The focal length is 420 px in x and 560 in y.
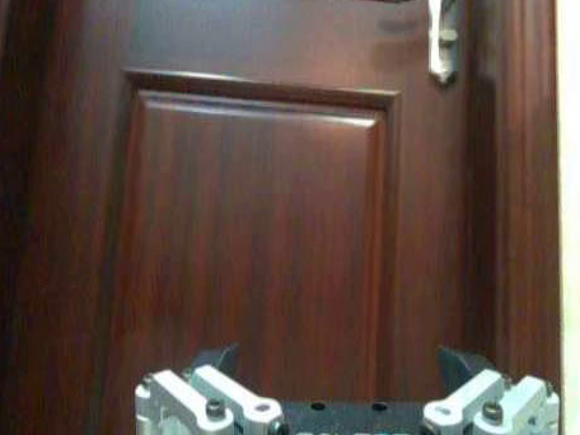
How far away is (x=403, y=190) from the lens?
63.6cm

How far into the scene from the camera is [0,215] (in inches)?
23.49

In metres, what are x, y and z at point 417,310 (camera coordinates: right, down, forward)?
(0.194, 0.106, 0.615)

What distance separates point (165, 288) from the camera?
2.100 feet

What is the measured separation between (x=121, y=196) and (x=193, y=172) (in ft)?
0.372

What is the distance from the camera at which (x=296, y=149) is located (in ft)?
2.142

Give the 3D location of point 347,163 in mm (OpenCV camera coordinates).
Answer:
(92, -63, 646)

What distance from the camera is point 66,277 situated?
2.119ft

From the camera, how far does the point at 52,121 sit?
0.674 meters

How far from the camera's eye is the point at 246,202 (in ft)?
2.126

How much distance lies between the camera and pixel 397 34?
66.5 cm

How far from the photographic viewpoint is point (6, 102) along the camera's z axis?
1.972 ft

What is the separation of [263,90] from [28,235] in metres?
0.389

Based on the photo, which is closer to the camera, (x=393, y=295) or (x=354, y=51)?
(x=393, y=295)

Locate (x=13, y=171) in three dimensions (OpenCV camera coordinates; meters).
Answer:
(-0.390, -0.049, 0.616)

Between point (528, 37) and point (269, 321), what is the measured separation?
47.1cm

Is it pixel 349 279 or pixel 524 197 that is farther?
pixel 349 279

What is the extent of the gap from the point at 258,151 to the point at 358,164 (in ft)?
0.511

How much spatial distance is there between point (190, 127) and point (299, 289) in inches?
10.08

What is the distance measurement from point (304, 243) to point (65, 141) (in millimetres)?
390
